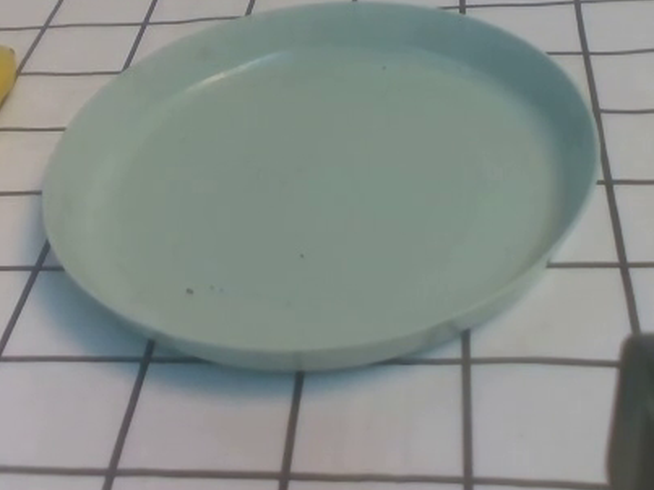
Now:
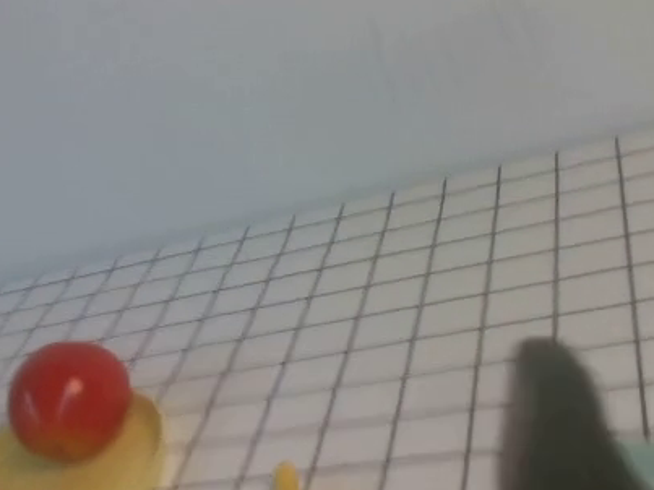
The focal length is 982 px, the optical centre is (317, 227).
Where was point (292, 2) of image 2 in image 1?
out of view
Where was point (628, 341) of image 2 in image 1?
out of view
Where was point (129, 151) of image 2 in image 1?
out of view
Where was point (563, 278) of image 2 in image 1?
out of view
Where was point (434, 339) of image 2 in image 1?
out of view
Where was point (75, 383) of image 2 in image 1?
out of view
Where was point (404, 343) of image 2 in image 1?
out of view
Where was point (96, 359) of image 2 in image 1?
out of view
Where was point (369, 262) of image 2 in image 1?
out of view
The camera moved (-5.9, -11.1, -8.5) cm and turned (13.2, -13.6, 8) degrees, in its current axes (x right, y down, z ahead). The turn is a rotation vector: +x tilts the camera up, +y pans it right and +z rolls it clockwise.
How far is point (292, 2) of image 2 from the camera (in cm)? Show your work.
In image 1: out of view, so can't triangulate
Depth by eye ~ 80.4 cm
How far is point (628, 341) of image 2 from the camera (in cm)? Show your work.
In image 1: out of view, so can't triangulate
Depth by eye ~ 59.8 cm
